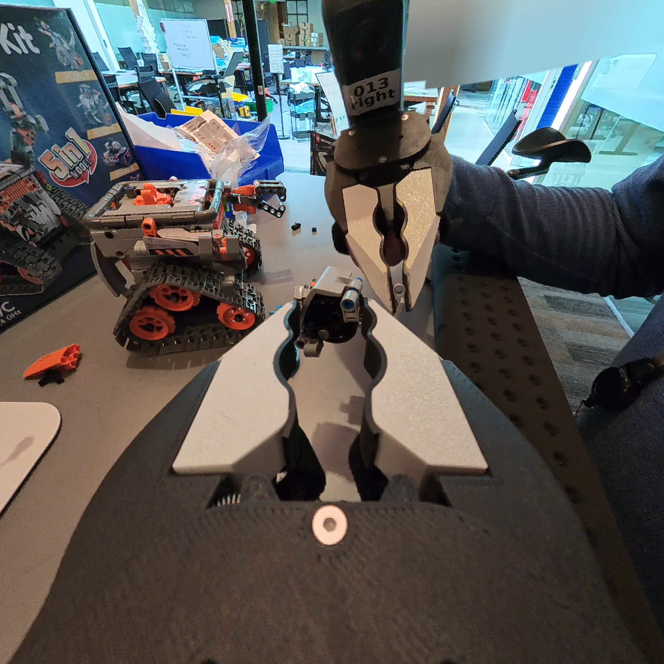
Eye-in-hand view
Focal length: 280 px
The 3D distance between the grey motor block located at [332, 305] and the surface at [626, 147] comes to 414 cm.
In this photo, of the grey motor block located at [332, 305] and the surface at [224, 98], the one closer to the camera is the grey motor block located at [332, 305].
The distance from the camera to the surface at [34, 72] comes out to 26 cm.
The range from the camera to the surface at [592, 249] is 29 cm.
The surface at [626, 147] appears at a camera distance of 265 cm.
